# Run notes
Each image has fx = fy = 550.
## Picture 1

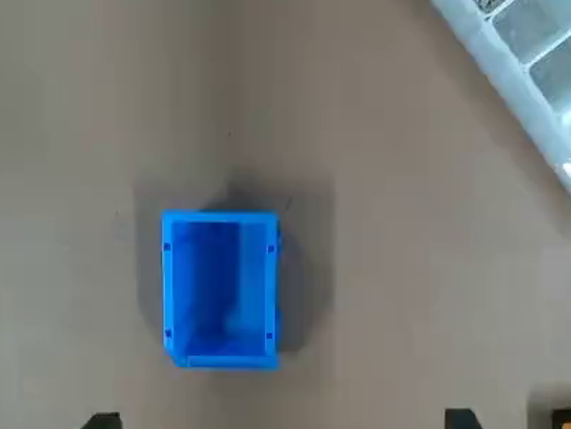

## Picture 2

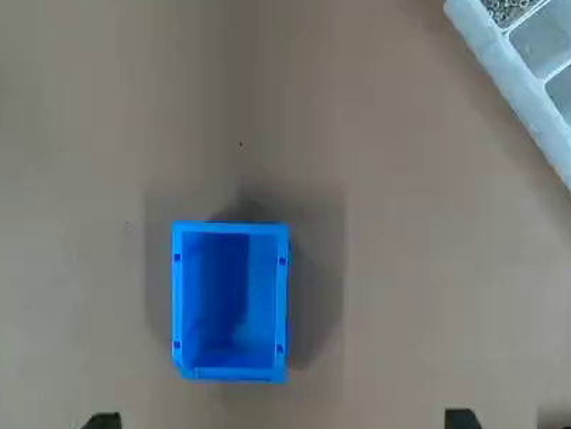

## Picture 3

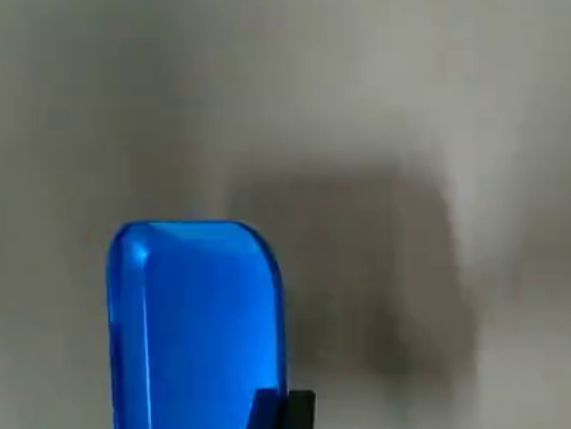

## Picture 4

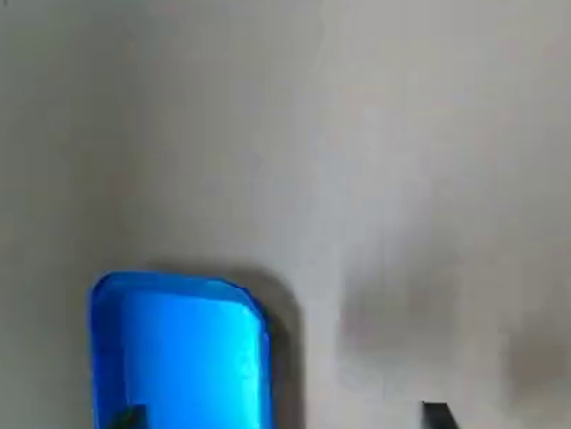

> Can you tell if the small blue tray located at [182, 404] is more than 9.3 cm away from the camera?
Yes.
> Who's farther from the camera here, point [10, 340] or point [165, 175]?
Point [10, 340].
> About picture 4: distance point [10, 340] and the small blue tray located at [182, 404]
11.5 cm.
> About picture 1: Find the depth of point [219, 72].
59.8 cm.
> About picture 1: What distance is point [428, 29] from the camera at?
57.4 cm.
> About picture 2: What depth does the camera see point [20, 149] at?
62.2 cm.
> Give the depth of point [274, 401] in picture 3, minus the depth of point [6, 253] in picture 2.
-49.6 cm.
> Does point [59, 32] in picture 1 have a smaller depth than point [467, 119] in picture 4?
No.
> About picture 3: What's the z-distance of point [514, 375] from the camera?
17.3 cm.
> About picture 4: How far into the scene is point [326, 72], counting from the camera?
18.5 cm.
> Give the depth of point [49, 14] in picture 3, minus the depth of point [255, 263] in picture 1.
-34.8 cm.
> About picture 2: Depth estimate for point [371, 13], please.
57.5 cm.
